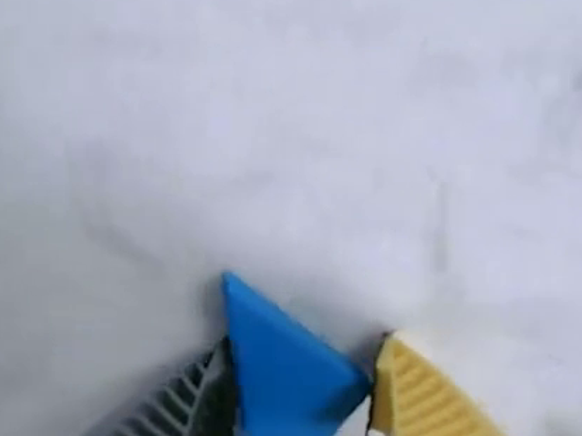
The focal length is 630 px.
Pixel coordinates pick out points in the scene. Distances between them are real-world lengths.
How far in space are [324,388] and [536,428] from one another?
0.154ft

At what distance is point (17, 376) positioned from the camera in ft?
0.38

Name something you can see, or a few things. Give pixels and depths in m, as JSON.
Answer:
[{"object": "bright blue plastic triangle", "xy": [282, 392], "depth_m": 0.110}]

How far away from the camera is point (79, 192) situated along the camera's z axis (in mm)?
109

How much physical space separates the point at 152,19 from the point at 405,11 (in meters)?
0.04

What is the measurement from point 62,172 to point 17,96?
0.01 m

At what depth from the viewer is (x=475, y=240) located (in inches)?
4.60

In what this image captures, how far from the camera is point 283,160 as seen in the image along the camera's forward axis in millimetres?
111

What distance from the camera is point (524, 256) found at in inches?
4.66

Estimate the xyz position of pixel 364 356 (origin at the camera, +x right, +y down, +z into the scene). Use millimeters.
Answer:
(14, 26, 120)

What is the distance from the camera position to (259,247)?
0.11 metres

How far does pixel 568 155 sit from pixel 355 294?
45mm

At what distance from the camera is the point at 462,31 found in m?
0.11

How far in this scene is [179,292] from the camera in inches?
4.51

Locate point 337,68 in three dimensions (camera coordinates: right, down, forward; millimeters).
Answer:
(8, -25, 109)
